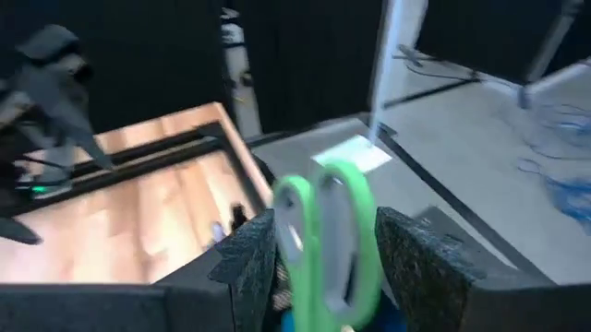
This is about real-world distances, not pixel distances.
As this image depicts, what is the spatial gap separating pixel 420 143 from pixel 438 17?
4.160ft

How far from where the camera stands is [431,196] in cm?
143.0

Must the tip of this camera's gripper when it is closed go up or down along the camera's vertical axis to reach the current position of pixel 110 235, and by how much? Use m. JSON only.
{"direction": "down", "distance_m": 0.093}

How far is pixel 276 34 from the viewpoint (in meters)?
1.377

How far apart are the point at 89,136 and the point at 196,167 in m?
0.372

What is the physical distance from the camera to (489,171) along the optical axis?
153.2 centimetres

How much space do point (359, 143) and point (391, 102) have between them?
0.518 metres

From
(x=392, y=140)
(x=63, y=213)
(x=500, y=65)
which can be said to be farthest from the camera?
(x=500, y=65)

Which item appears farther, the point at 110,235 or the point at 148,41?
the point at 148,41

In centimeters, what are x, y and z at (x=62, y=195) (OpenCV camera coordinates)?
(-42.4, 5.2, 53.3)

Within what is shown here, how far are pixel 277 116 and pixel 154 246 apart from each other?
4.213 ft

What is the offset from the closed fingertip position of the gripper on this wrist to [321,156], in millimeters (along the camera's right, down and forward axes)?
(131, -80, 1573)

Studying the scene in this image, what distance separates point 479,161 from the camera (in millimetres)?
1587

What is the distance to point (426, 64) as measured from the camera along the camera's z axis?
2.469 meters

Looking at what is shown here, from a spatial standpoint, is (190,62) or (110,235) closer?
(110,235)

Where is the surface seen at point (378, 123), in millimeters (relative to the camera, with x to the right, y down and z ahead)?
(438, -237, 1602)

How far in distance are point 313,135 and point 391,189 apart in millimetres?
591

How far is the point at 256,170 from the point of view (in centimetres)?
56.6

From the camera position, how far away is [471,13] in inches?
84.14

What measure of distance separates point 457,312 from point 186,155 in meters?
0.600

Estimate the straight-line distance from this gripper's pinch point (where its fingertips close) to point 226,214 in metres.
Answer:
0.419

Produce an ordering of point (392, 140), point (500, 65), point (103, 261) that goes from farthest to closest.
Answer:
point (500, 65) > point (392, 140) > point (103, 261)

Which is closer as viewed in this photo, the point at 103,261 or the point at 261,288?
the point at 261,288

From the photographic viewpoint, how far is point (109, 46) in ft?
3.673

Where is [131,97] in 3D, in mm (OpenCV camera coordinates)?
(-704, -299, 1262)

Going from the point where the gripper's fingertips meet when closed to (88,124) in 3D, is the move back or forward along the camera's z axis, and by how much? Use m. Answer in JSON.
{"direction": "forward", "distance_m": 0.115}

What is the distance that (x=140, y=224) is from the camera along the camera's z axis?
494 millimetres
